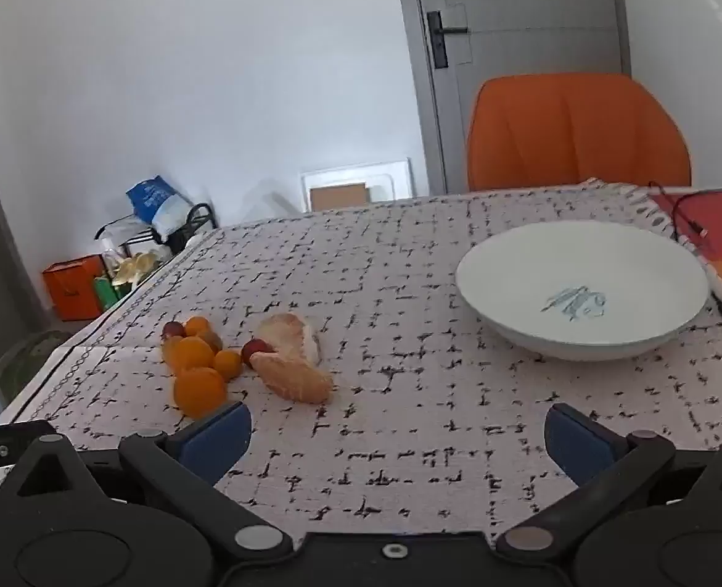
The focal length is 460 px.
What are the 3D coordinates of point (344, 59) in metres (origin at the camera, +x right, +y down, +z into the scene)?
(-0.081, -0.942, 1.691)

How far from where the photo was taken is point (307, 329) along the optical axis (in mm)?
380

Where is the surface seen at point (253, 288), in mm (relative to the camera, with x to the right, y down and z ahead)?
(-126, -6, 526)

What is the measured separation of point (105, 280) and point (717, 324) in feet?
8.11

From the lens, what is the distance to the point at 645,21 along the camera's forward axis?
1200mm

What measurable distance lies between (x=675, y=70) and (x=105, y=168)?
254.5cm

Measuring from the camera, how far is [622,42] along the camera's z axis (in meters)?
1.42

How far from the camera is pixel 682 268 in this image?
311 mm

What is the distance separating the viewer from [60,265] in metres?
2.26

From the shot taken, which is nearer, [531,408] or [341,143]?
[531,408]

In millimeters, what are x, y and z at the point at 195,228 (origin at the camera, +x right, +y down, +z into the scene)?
(-768, -298, 2027)

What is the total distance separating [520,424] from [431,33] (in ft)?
5.65

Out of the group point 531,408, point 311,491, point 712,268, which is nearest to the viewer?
point 311,491

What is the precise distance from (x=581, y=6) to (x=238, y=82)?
4.804 feet

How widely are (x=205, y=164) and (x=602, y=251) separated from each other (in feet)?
6.42

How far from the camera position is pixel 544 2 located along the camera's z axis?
143.0 centimetres

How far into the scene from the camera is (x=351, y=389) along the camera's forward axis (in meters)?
0.33

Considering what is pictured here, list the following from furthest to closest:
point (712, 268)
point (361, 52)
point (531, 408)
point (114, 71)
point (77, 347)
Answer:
point (114, 71), point (361, 52), point (77, 347), point (712, 268), point (531, 408)

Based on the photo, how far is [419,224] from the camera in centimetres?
60.7

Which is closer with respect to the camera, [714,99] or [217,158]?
[714,99]

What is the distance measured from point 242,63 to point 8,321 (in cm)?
203.3

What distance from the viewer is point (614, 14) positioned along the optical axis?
4.537 ft

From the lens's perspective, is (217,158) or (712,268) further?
(217,158)
